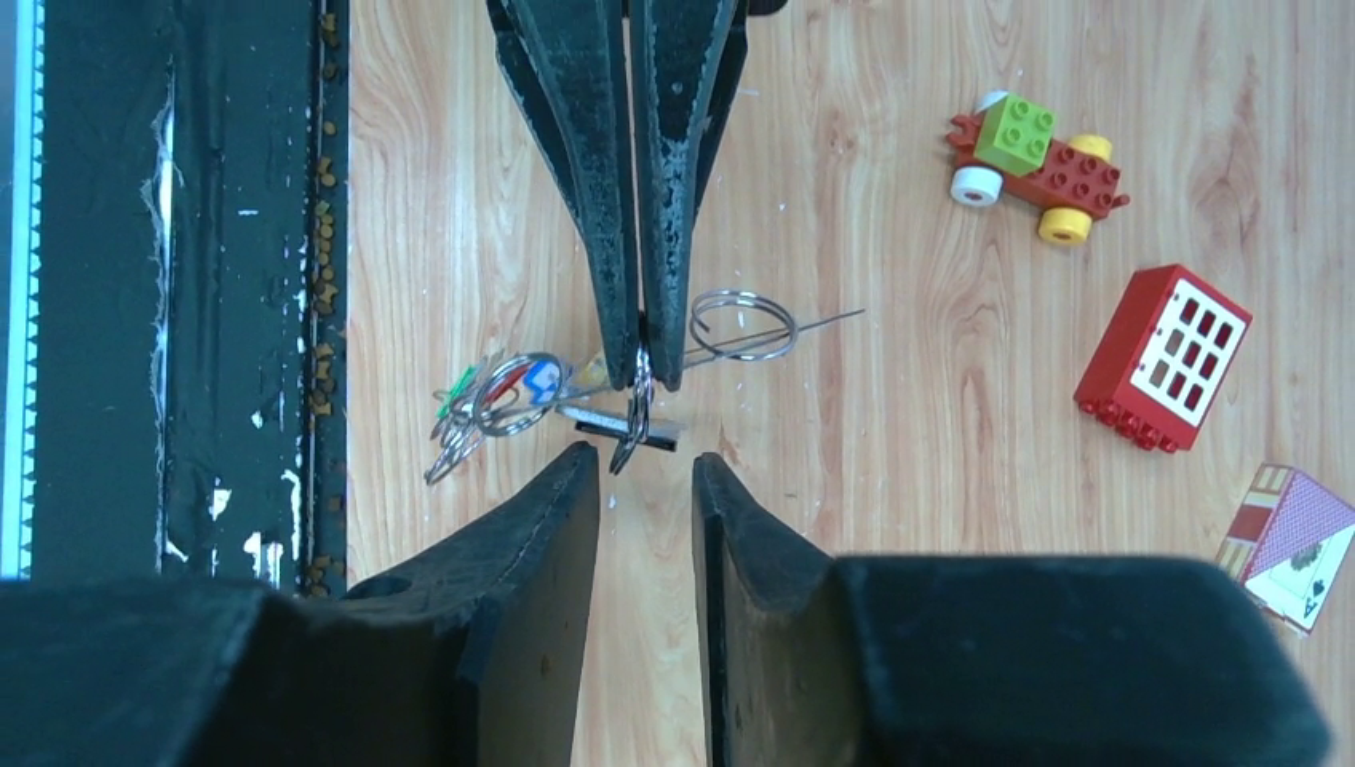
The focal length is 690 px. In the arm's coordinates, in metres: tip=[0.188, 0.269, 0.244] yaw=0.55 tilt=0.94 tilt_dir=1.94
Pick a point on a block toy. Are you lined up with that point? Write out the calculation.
Block toy: at (1164, 355)
Spot straight below the gripper: (566, 428)
Error right in the picture ≈ 0.351 m
Error up in the picture ≈ 0.041 m
Picture right, in the arm's axes = (cos(yaw), sin(yaw)) = (cos(0.55), sin(0.55)) = (0.853, 0.523)
Picture up, in the arm's axes = (-sin(yaw), cos(yaw)) = (-0.523, 0.853)
Move = error right × picture right + error up × picture up = 0.351 × (0.853, 0.523) + 0.041 × (-0.523, 0.853) = (0.278, 0.219) m
Goal = tip + move = (0.188, 0.269) + (0.278, 0.219) = (0.466, 0.488) m
Length of the move = √(0.278² + 0.219²) = 0.354 m
Lined up (within 0.02 m)? 0.354 ≥ 0.02, so no
